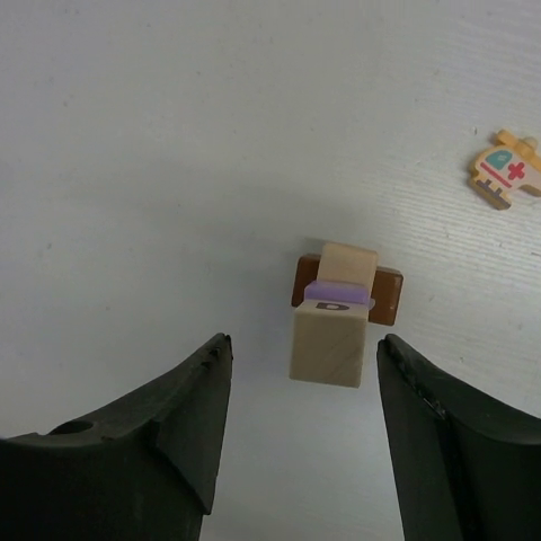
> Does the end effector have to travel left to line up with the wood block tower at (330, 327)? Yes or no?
No
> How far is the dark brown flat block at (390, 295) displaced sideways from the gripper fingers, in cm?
4.7 centimeters right
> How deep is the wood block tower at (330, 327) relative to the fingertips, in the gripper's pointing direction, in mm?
About 23 millimeters
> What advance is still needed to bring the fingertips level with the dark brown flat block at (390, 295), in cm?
About 7.2 centimeters
